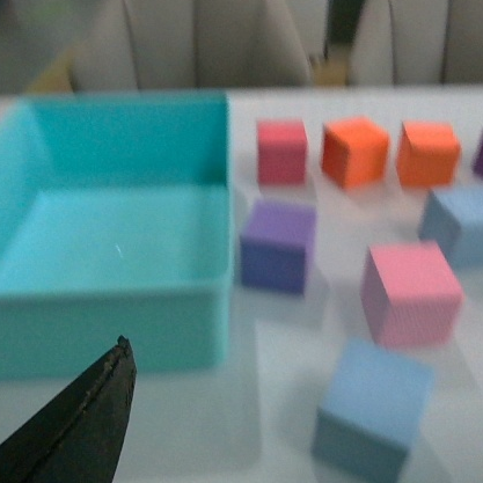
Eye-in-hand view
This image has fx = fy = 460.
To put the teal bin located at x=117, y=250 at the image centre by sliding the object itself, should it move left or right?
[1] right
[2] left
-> [1] right
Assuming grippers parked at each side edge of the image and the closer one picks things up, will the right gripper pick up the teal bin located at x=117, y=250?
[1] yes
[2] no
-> [2] no
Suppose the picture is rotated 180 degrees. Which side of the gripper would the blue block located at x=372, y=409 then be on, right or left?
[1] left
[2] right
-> [1] left
